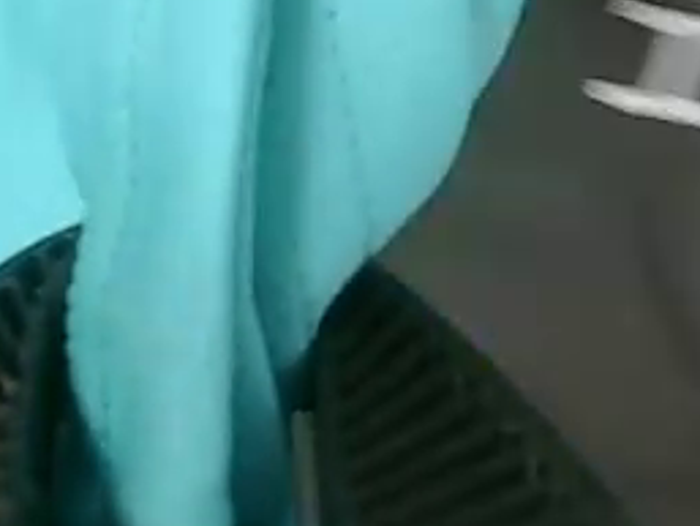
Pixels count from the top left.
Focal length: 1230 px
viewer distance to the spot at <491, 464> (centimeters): 10.1
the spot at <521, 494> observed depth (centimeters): 9.8
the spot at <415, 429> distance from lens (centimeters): 10.5
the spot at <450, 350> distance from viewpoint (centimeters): 11.4
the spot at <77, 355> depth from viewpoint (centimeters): 11.8
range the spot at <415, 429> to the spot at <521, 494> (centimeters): 1.1
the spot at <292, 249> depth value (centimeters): 12.1
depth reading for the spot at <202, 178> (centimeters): 11.2
